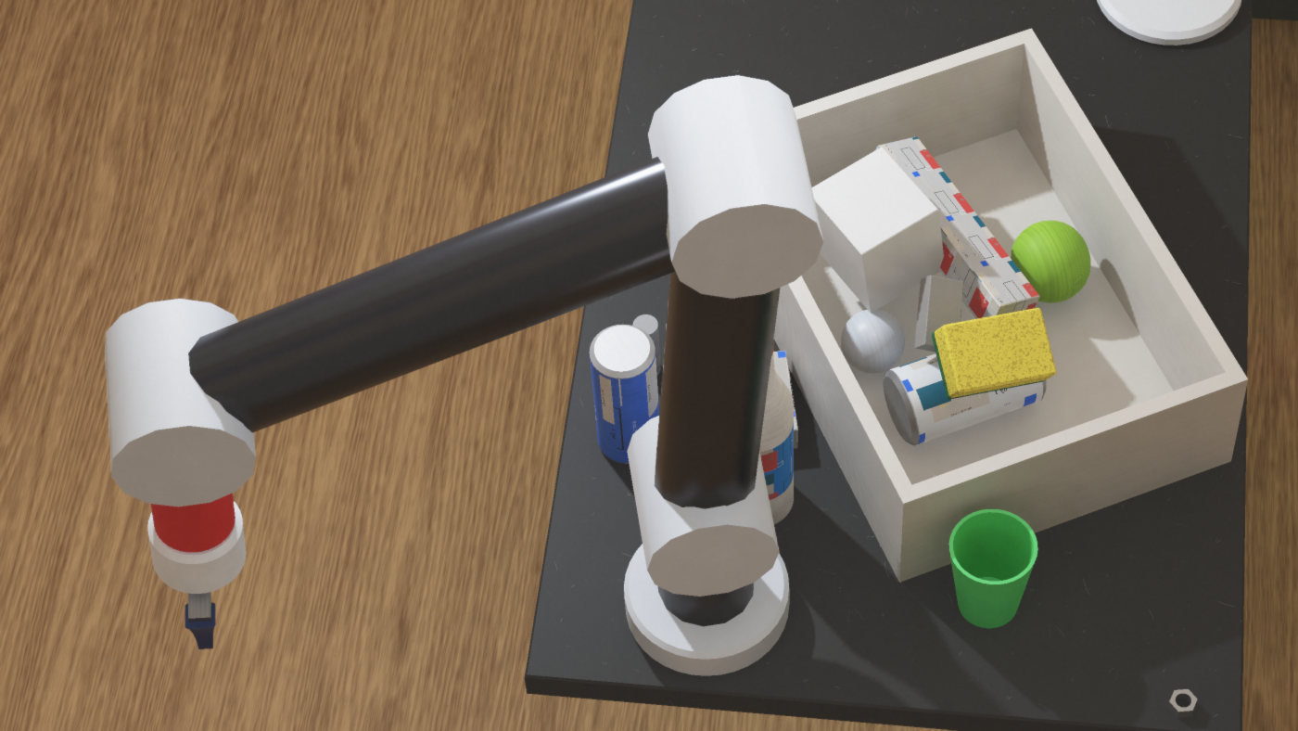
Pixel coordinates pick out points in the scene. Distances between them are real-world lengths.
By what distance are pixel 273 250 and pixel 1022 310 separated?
1422mm

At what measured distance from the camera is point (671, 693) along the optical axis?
2512 millimetres

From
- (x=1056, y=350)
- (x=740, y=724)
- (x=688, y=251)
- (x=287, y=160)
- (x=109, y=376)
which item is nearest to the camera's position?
(x=688, y=251)

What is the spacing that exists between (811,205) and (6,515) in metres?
1.779

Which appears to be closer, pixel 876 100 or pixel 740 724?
pixel 876 100

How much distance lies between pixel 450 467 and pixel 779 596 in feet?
3.803

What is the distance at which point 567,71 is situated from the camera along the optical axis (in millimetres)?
3949

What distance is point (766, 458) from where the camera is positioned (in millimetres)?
2504

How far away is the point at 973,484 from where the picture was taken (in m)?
2.474

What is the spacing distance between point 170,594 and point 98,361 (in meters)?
0.341

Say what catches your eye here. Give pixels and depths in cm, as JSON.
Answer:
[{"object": "sponge", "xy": [994, 352], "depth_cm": 255.4}, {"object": "box", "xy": [878, 229], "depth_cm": 258.4}]

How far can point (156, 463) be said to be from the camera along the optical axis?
2194 mm

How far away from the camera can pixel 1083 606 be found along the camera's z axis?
253.5 cm

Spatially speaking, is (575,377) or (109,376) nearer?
(109,376)

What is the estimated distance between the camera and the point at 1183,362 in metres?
2.599

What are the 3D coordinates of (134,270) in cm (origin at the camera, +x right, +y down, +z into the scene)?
(-62.0, -11.5, 379.8)

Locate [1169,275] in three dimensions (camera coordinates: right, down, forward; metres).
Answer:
(0.425, -0.073, 2.570)

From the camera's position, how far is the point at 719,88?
6.851ft
